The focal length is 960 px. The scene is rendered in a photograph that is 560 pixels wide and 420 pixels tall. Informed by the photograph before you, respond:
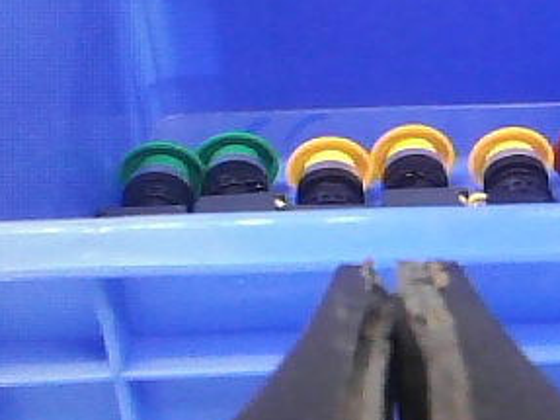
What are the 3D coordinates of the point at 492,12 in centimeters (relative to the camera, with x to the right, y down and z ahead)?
(10.4, -9.7, 45.9)

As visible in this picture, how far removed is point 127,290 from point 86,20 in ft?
0.82

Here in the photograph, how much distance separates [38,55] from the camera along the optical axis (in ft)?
1.14

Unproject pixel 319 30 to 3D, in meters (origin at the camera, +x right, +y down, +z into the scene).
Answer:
(0.019, -0.089, 0.472)

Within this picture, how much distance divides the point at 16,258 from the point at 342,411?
9.8 cm

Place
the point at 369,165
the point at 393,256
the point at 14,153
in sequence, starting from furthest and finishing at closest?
the point at 369,165 → the point at 14,153 → the point at 393,256

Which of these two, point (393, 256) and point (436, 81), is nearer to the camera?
point (393, 256)

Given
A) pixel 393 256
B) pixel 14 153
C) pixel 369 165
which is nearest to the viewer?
pixel 393 256

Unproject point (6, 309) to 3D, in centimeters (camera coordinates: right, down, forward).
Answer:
(-4.8, 1.7, 18.2)

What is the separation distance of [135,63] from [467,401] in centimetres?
40.8

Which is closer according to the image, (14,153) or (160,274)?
(160,274)

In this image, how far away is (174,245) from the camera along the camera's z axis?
167mm

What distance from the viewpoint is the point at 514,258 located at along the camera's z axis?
158 mm

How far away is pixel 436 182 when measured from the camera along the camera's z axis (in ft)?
1.31

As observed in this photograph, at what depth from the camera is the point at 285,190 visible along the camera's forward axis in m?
0.45

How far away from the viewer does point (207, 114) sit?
1.652ft

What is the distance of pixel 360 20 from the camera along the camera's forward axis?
0.47m

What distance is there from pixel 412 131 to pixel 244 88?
11.1 centimetres

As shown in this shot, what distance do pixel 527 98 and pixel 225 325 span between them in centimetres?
34.3

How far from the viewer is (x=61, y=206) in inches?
14.45

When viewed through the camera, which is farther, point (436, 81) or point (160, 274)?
point (436, 81)

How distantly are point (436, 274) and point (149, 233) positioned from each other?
6.8cm

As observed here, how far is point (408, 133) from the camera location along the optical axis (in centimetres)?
42.0
